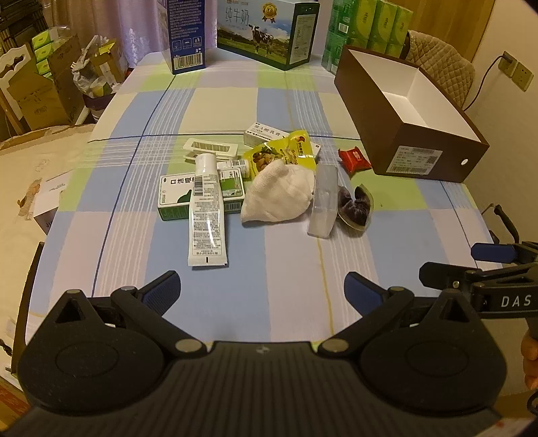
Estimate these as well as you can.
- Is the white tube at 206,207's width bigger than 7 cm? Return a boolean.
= False
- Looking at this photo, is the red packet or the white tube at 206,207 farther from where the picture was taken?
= red packet
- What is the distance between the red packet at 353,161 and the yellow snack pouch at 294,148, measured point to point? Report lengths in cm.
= 10.2
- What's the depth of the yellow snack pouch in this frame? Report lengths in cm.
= 38.2
